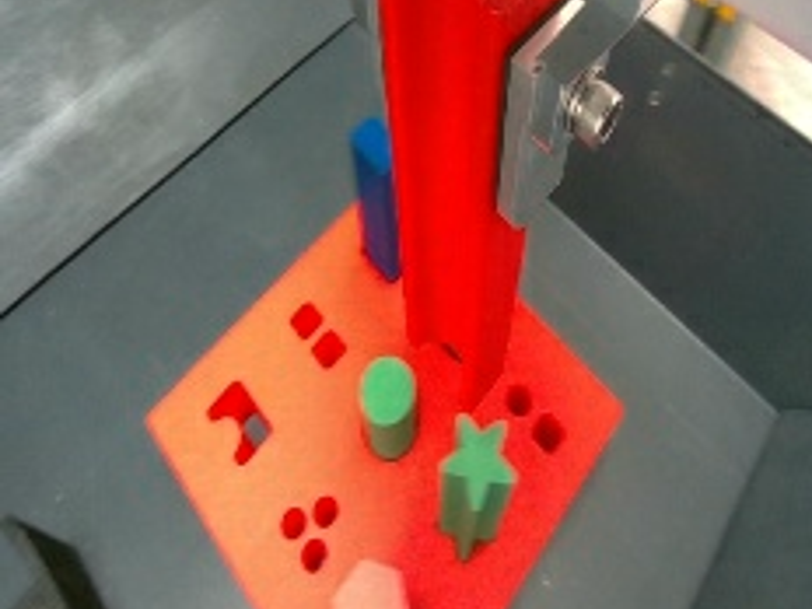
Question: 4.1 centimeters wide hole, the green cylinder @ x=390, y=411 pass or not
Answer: Yes.

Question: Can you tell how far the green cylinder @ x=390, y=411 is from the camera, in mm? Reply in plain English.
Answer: The green cylinder @ x=390, y=411 sits 318 millimeters from the camera.

